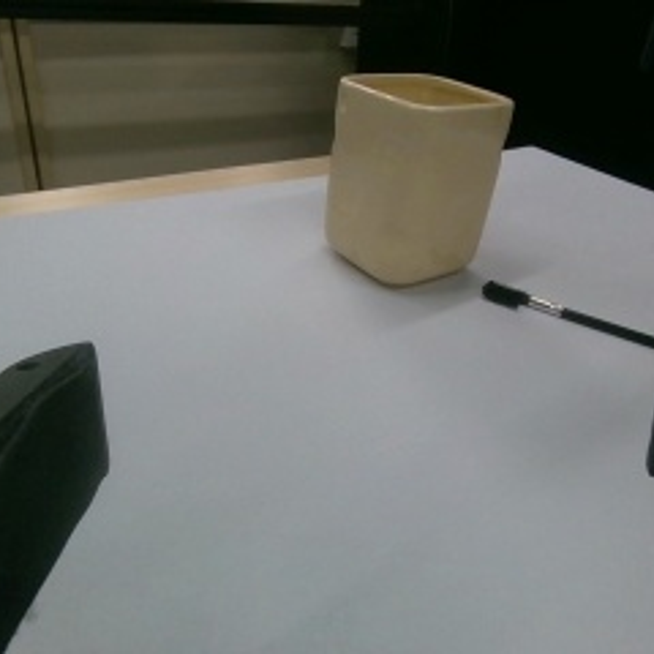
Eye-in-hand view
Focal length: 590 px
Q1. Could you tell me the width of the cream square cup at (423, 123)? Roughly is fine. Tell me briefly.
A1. Somewhere near 0.10m.

